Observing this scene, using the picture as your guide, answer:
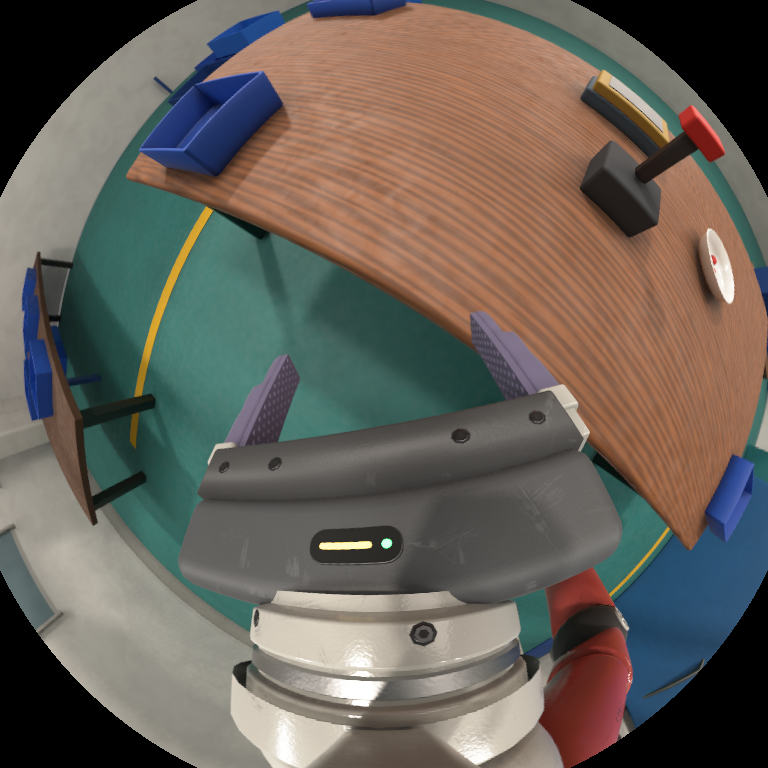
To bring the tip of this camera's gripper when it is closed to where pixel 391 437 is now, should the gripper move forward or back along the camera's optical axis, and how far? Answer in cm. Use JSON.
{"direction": "back", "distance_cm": 8.7}

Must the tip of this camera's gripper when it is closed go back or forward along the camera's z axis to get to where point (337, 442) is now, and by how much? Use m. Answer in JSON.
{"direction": "back", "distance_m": 0.084}

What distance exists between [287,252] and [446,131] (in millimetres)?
1011

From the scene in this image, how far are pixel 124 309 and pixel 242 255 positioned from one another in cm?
130.3

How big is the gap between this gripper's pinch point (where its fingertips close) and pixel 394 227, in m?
0.211

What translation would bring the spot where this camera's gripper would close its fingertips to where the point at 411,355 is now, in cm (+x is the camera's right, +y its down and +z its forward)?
(11.8, -9.7, 91.5)

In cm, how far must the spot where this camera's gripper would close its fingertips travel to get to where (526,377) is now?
8.8

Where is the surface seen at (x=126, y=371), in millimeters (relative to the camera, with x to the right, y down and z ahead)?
(-1986, -96, 1272)

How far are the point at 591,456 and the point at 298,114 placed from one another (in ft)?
5.669

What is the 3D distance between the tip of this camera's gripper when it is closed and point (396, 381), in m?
0.937

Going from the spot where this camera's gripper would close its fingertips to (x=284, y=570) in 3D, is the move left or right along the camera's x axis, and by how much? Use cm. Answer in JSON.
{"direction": "left", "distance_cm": 1.7}

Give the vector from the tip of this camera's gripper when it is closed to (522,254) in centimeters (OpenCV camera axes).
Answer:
(17.8, -14.1, 11.3)

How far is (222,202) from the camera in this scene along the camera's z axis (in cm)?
28.9

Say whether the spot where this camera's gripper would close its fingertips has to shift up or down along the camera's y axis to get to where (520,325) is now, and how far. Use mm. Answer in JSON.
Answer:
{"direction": "up", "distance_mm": 49}

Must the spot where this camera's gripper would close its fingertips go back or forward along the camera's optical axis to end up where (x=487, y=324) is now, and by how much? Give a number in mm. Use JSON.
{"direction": "back", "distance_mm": 29}

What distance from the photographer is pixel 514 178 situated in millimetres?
246

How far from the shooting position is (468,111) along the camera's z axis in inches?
9.05

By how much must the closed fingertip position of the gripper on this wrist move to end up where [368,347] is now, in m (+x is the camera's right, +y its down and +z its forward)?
(-0.063, -0.132, 0.928)

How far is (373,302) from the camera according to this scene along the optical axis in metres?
1.051

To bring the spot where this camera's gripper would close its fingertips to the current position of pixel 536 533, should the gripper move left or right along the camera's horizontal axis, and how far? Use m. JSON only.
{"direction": "right", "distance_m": 0.031}
